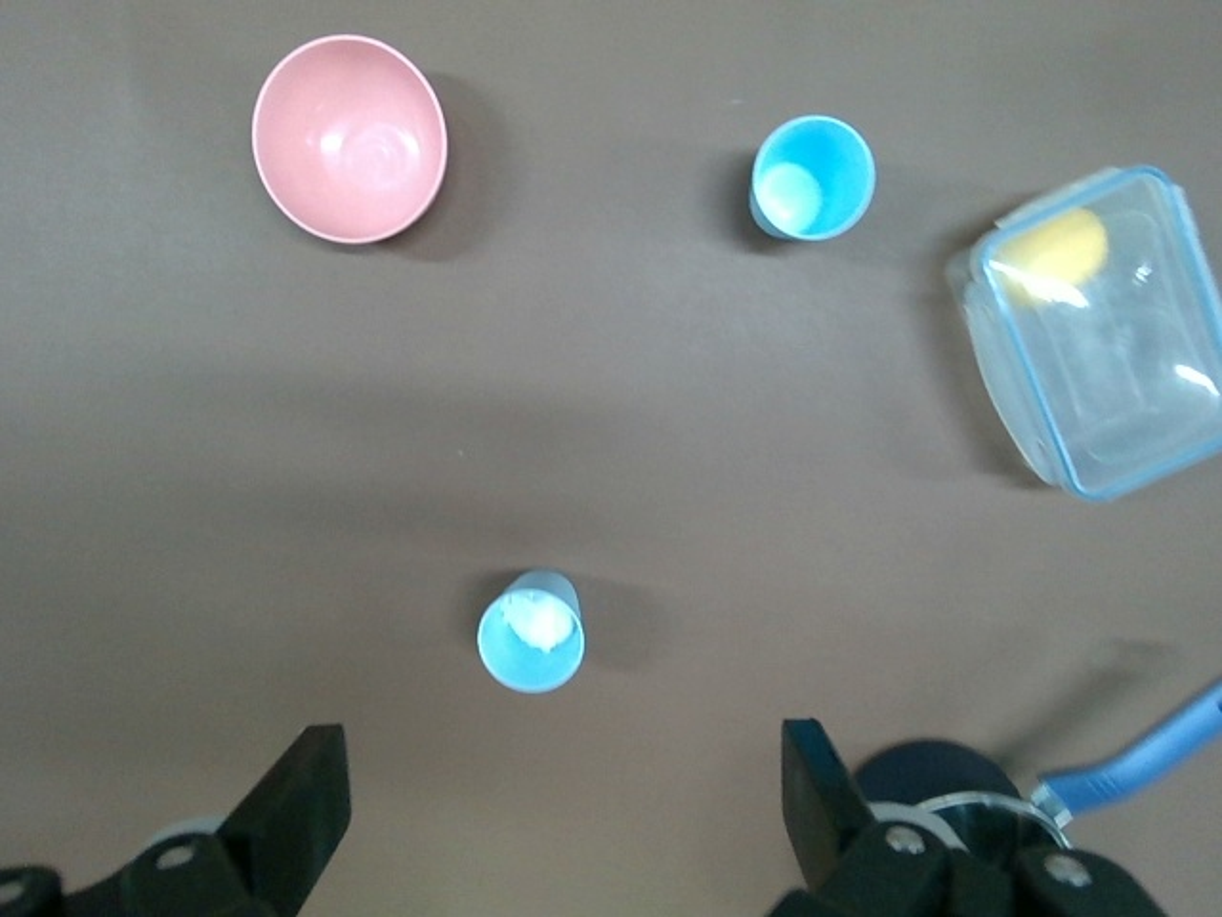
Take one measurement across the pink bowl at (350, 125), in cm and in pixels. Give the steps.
Physical size ≈ 13.3 cm
Edge pixels: (252, 139), (445, 139)
Apparent size = 445 − 252 = 193 px
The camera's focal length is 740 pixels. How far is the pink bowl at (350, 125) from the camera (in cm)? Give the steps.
Distance = focal length × physical size / apparent size = 740 × 13.3 / 193 = 51.0 cm
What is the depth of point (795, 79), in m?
0.535
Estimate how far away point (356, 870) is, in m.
0.657
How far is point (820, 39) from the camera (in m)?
0.530
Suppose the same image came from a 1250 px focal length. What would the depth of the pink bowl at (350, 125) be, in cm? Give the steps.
Distance = focal length × physical size / apparent size = 1250 × 13.3 / 193 = 86.1 cm
